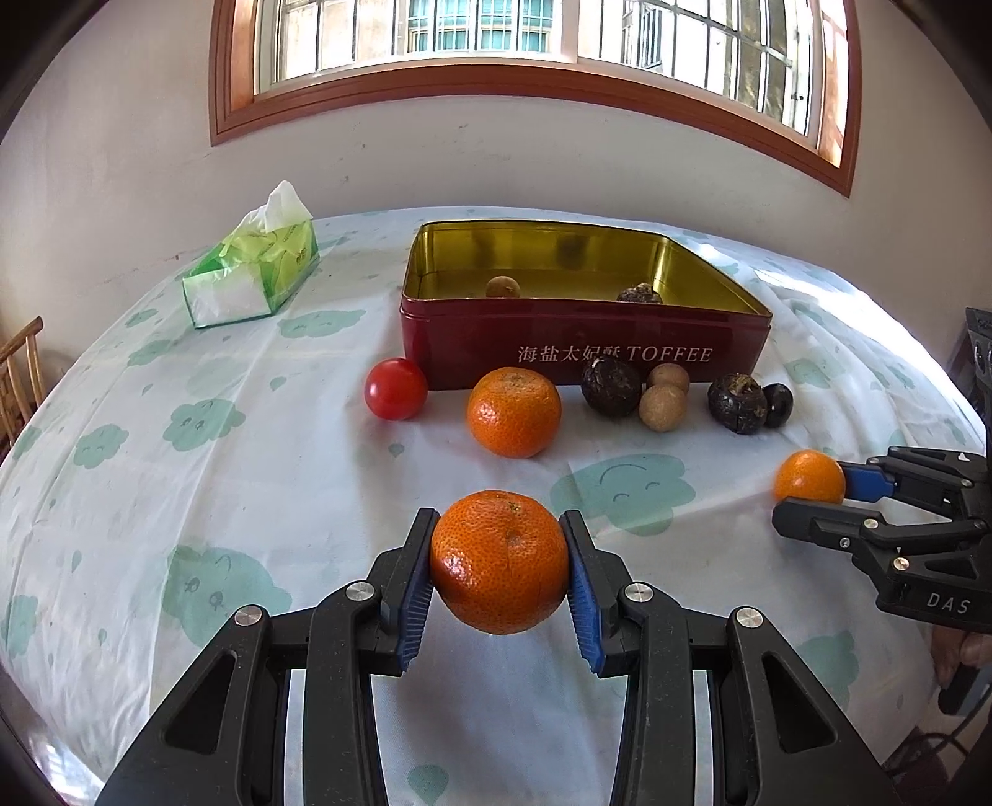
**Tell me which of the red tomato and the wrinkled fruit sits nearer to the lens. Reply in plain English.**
Looking at the red tomato and the wrinkled fruit, what sits nearer the lens is the red tomato.

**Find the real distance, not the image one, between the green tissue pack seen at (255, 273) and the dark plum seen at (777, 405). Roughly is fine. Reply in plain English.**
The direct distance between the green tissue pack and the dark plum works out to 15 inches.

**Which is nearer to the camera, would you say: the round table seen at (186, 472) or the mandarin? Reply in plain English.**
In this photo, of the round table and the mandarin, the one closer to the camera is the mandarin.

